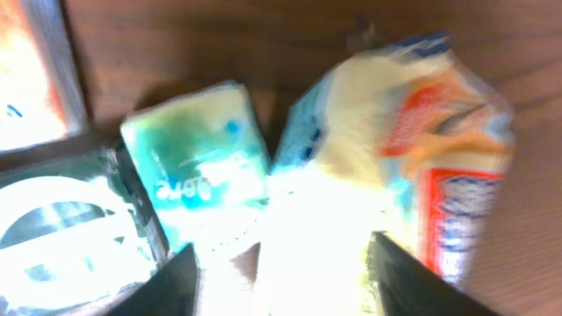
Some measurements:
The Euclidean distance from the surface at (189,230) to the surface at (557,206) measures two hundred eighty-seven millimetres.
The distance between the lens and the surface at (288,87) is one hundred forty-seven millimetres.
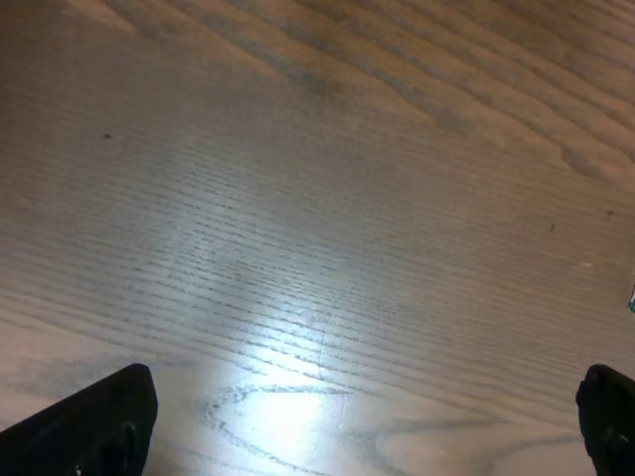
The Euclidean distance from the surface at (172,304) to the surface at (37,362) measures ninety-five millimetres.
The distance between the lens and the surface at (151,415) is one hundred millimetres.
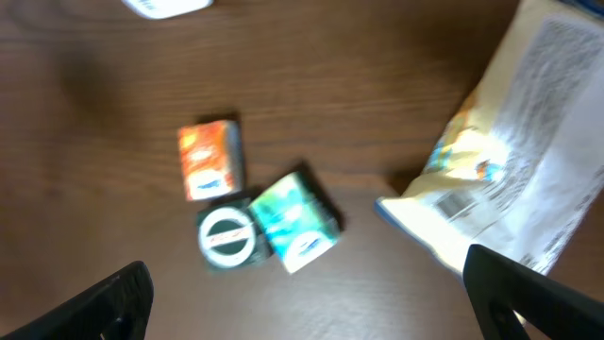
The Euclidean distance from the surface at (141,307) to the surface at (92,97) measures three hundred eighty millimetres.
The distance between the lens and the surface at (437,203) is two hundred twenty millimetres.
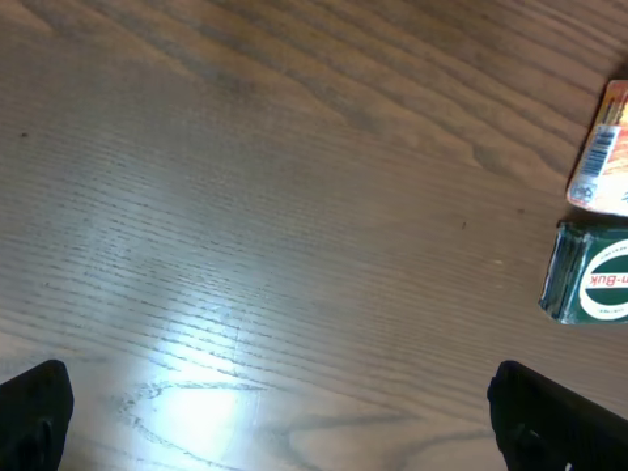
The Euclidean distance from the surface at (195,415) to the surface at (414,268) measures one hundred eighty millimetres.
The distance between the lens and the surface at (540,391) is eighty-two millimetres.
